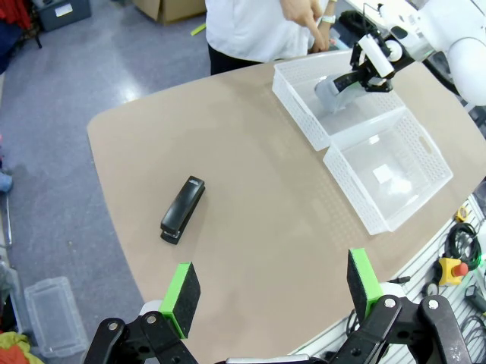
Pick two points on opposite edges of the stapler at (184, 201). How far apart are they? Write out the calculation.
Actual size: about 12.0 cm
Opposite edges: (165, 240), (196, 178)
Apparent size = sqrt((196 - 165)^2 + (240 - 178)^2) = 69 px
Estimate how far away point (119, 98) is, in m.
1.66
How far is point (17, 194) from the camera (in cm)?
128.6
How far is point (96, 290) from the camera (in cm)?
118.1
